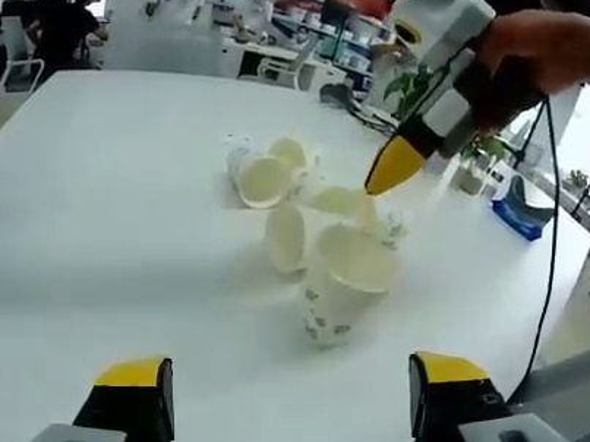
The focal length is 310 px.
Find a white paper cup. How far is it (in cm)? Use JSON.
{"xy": [259, 176], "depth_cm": 39.0}
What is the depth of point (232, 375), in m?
0.217
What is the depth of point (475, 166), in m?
0.768
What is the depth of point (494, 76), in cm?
18.3
